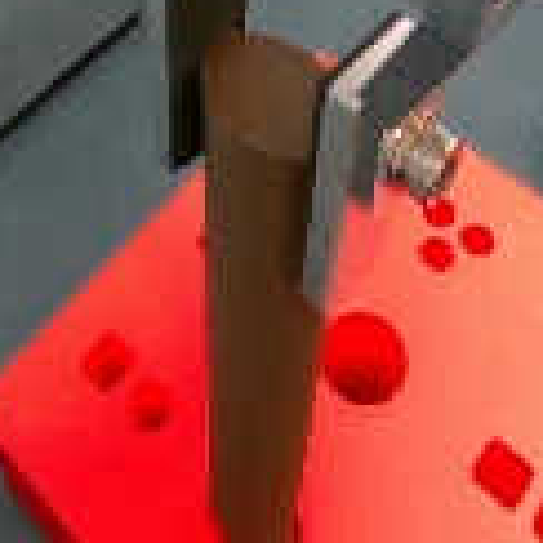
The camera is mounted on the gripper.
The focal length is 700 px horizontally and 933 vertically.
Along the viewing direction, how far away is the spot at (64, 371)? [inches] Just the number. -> 11.0
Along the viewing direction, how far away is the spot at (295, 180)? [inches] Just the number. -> 5.5
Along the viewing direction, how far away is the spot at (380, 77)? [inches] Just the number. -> 4.7
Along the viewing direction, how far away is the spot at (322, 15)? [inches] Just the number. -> 19.3
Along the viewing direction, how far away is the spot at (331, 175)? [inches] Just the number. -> 4.9
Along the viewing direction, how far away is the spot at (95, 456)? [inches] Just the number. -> 10.3
